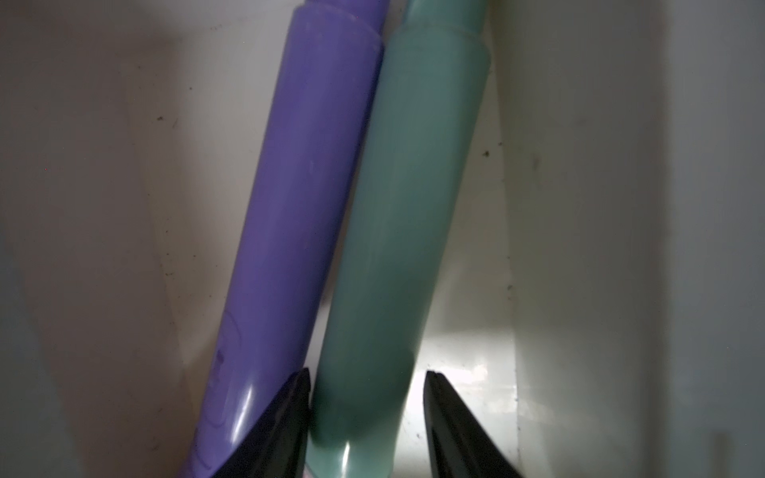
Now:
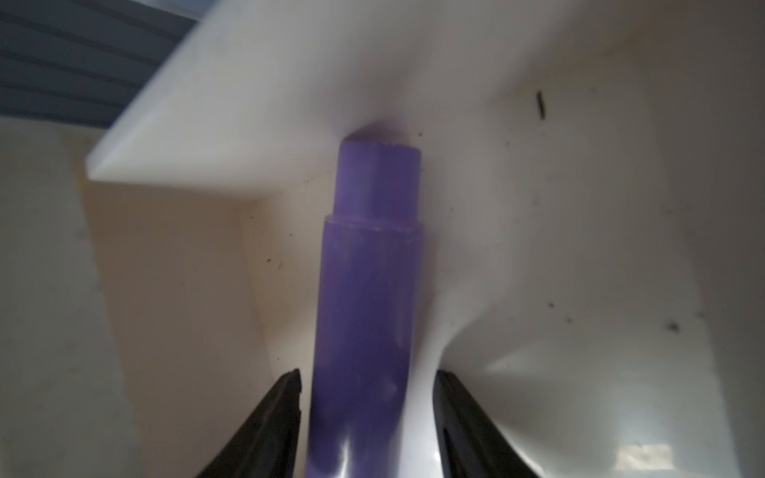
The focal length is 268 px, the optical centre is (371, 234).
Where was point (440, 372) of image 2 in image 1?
on the gripper
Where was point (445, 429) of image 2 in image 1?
on the gripper
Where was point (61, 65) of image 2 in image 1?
out of view
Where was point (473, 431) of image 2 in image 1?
on the gripper
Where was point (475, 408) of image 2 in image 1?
on the gripper
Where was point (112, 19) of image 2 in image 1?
out of view
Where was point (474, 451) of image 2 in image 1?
on the gripper
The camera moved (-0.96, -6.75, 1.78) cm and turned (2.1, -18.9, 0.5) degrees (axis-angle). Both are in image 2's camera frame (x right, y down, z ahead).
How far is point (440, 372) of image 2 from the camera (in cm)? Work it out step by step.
In image 1: it moves with the camera, so can't triangulate
Depth by eye: about 9.1 cm
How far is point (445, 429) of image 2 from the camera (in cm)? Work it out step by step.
In image 1: it moves with the camera, so can't triangulate
Depth by eye: about 8.5 cm
